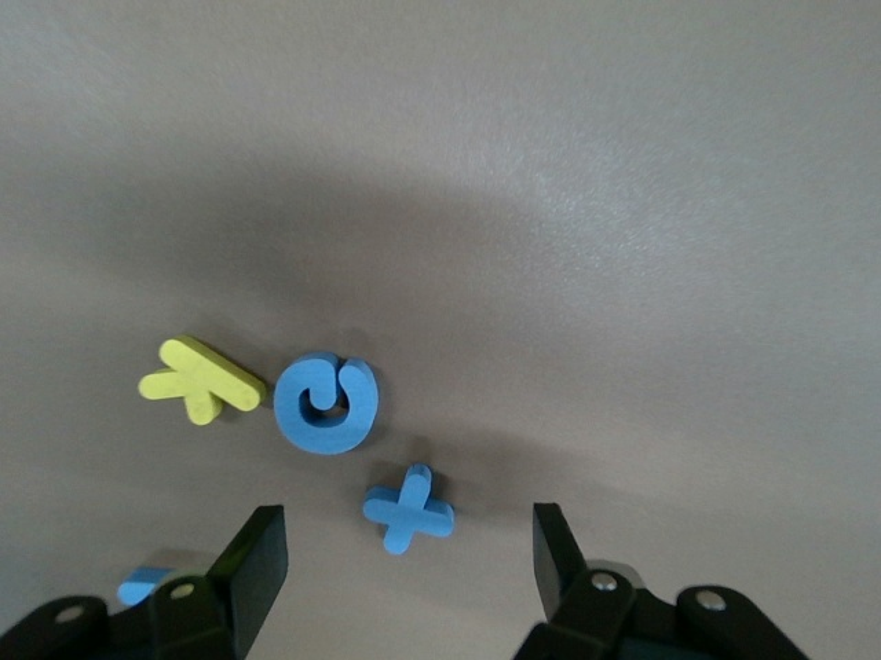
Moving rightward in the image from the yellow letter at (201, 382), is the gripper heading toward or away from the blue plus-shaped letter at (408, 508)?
toward
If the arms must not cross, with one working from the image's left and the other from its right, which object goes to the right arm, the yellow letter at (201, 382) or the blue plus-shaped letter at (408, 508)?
the blue plus-shaped letter
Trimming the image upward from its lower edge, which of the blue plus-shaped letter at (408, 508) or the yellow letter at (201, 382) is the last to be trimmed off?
the yellow letter
